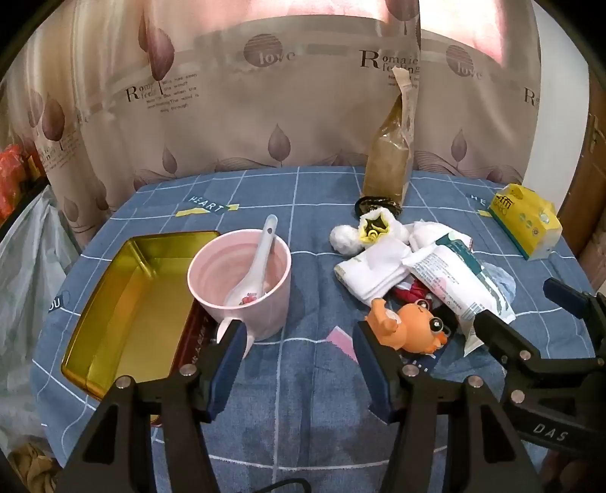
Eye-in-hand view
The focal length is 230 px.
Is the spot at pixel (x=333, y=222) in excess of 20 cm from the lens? yes
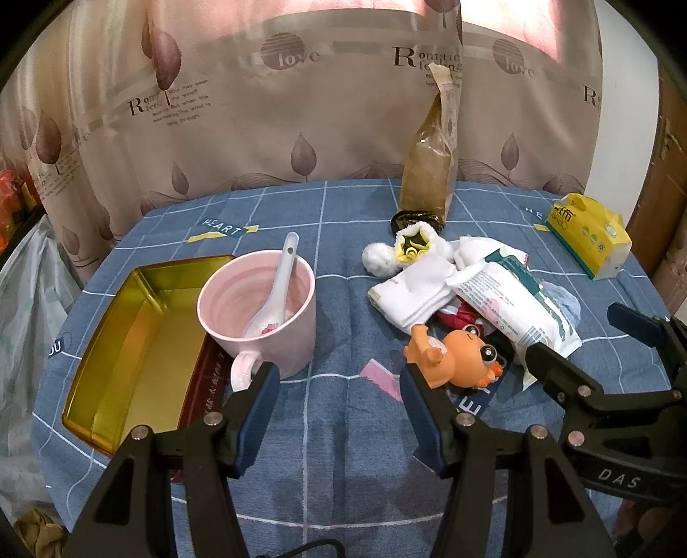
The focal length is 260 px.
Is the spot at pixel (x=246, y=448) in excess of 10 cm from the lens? no
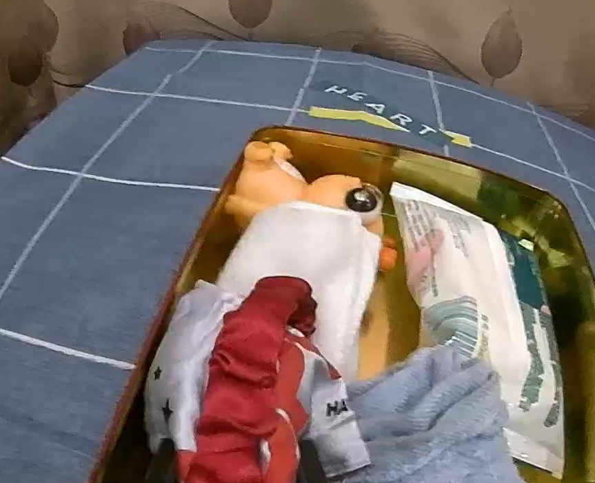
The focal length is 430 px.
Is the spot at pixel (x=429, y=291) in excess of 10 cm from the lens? yes
